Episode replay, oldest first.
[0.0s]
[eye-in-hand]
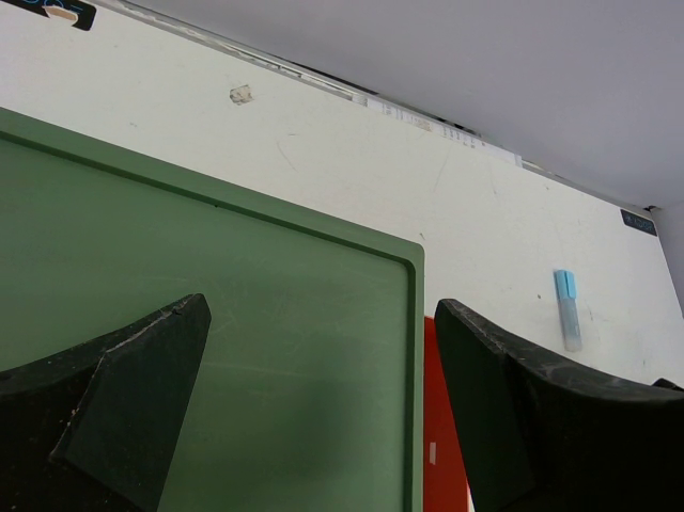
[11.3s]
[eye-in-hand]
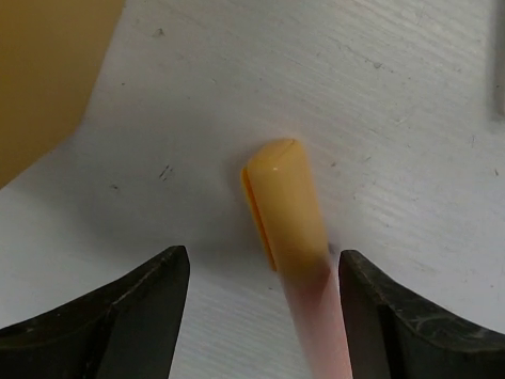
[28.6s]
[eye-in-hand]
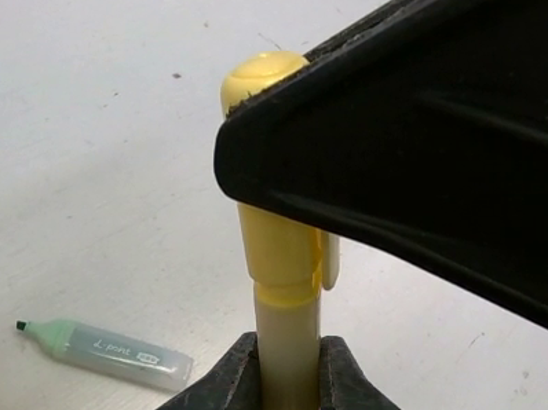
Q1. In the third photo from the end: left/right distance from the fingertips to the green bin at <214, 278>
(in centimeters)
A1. left by 4.0

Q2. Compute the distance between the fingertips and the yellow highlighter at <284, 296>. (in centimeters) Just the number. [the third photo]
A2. 4.5

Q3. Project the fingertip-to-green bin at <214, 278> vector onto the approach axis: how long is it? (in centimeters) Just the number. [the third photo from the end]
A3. 1.4

